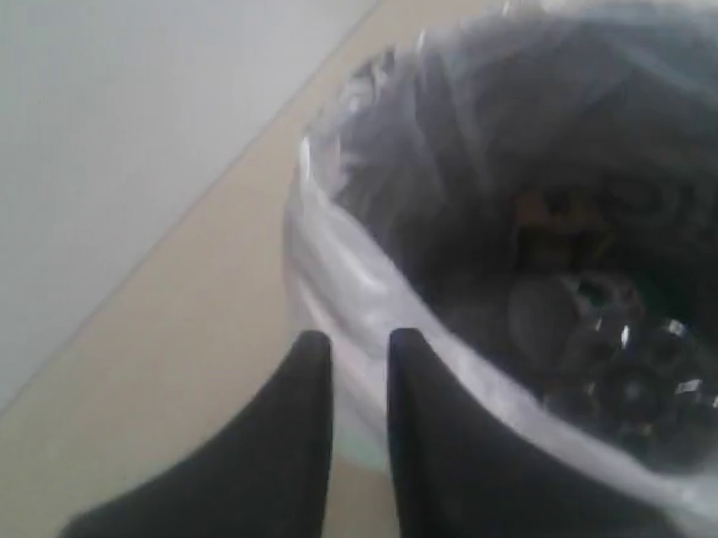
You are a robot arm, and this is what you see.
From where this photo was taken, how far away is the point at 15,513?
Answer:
19.3 inches from the camera.
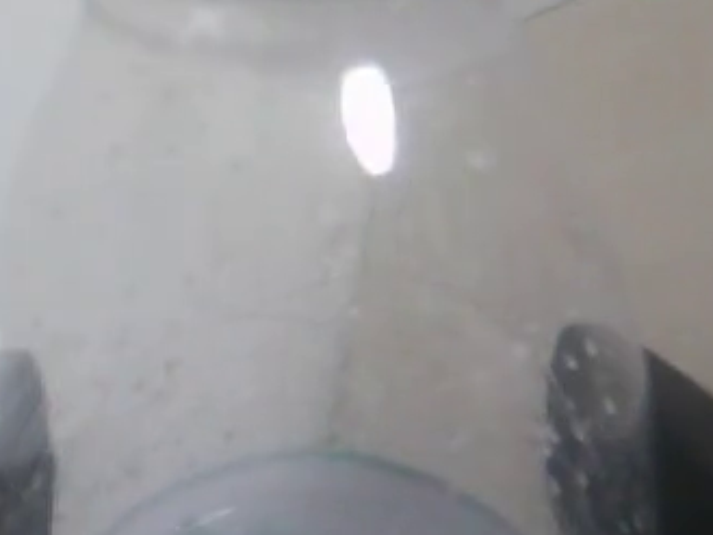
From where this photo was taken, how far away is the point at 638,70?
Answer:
23.2 inches from the camera.
